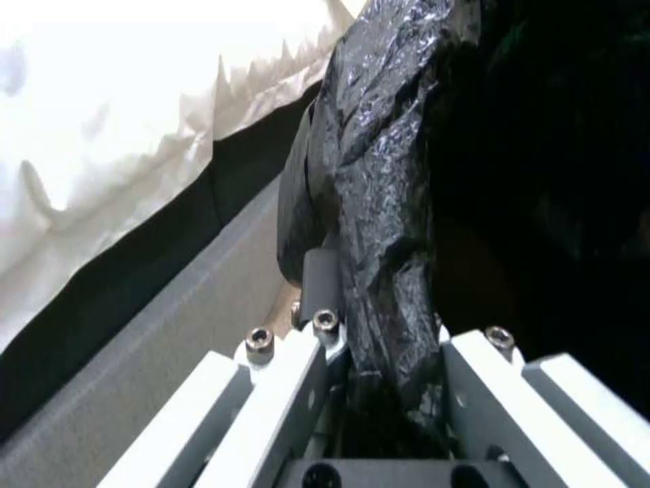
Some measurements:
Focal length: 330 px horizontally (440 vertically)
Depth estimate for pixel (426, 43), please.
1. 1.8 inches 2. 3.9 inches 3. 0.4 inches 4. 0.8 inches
2. 3.9 inches
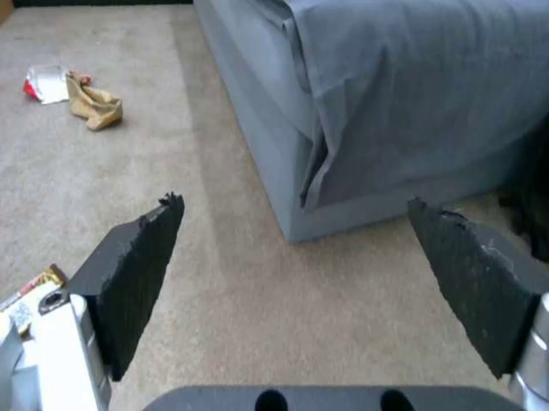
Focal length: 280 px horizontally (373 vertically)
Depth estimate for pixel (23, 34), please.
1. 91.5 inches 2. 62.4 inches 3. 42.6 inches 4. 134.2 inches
3. 42.6 inches
